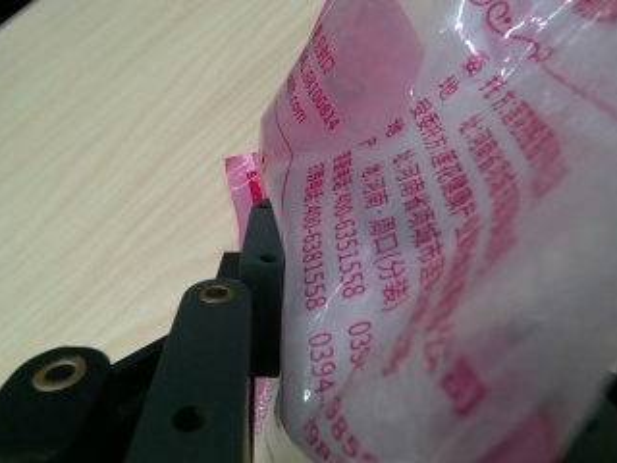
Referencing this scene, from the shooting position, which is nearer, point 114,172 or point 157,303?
point 157,303

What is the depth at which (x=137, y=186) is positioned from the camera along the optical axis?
0.201 metres

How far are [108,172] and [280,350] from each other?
172mm

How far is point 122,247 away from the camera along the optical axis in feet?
0.607

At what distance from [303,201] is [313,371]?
3.9 centimetres

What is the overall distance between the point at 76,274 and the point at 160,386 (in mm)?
158

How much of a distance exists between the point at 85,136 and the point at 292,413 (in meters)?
0.222

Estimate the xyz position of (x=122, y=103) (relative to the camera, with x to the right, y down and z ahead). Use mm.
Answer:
(-108, -74, 237)

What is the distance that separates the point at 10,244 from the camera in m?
0.209

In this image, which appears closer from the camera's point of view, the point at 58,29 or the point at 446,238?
the point at 446,238

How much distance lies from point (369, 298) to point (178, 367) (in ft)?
0.118

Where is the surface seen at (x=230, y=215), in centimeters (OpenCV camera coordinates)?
(-3.3, -0.7, 17.5)

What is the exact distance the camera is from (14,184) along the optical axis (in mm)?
233

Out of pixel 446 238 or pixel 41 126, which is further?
pixel 41 126

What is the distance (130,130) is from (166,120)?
0.023 metres

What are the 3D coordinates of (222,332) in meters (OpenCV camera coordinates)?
(-0.013, 0.016, 0.065)

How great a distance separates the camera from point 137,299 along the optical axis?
169mm

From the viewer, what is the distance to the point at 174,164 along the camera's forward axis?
0.200 meters

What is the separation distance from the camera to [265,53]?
220mm

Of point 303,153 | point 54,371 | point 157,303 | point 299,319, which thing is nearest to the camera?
point 54,371

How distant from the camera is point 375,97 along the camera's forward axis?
0.331ft

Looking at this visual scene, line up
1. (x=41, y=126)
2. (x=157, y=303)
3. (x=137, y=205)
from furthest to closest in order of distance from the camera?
(x=41, y=126), (x=137, y=205), (x=157, y=303)

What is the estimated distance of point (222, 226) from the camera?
17.4 centimetres
